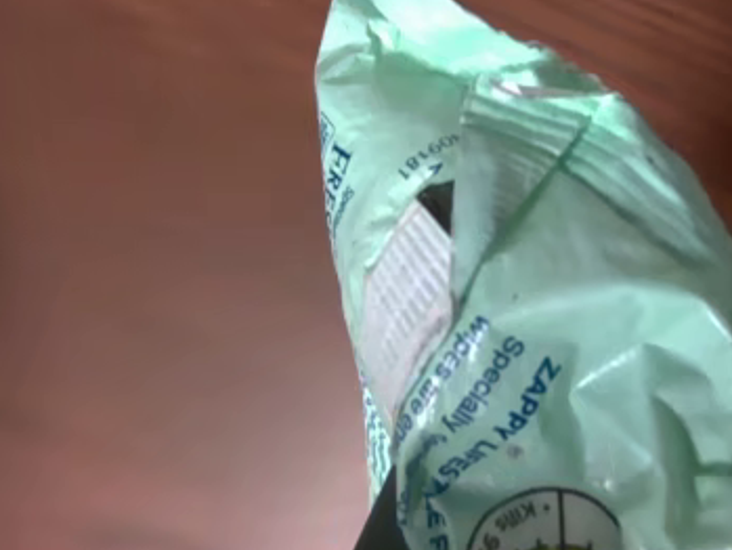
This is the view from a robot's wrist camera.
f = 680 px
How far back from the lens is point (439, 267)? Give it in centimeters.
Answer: 7.8 cm
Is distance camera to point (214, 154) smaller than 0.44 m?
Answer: yes
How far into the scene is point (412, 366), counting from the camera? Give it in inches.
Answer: 3.1 in
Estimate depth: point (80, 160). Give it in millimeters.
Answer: 329 mm
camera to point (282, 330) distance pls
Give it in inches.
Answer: 11.4 in
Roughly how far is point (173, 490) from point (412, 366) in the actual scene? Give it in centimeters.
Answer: 26.0 cm
